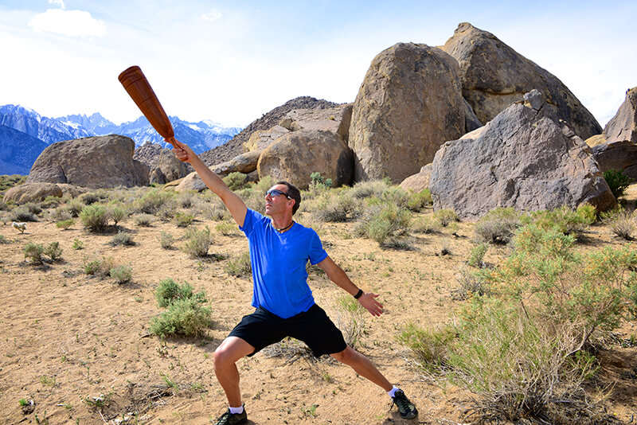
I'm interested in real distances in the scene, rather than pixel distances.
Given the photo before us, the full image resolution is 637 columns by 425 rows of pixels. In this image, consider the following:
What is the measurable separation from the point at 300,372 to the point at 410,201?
7.63 metres

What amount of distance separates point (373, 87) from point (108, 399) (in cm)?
1398

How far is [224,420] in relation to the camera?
8.65 feet

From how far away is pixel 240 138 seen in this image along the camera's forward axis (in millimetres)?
50375

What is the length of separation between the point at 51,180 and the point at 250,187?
17.3m

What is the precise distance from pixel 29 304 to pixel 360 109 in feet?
42.4

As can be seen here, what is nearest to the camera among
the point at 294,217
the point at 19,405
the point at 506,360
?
the point at 506,360

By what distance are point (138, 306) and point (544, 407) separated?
498 centimetres

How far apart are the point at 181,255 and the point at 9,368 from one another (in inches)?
158

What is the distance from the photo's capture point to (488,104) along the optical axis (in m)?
17.6

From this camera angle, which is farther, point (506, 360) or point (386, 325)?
point (386, 325)

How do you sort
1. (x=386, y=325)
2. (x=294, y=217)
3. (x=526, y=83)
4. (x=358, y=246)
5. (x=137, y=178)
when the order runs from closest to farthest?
(x=386, y=325)
(x=358, y=246)
(x=294, y=217)
(x=526, y=83)
(x=137, y=178)

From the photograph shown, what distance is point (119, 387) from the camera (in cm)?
331

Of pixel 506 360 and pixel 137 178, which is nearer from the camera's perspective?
pixel 506 360

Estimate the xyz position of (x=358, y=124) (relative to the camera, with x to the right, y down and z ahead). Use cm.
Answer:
(172, -377, 1529)

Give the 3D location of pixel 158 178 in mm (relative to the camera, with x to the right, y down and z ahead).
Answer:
(-14803, -3138, 33094)

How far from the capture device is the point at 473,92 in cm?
1773

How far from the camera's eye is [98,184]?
84.3 ft

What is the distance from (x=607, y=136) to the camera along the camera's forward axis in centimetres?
1492

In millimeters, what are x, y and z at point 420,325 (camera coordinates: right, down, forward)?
(1152, 1288, 4051)

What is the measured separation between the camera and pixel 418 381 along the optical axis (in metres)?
3.13

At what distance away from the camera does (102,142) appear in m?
27.2

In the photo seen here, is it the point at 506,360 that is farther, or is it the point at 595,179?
the point at 595,179
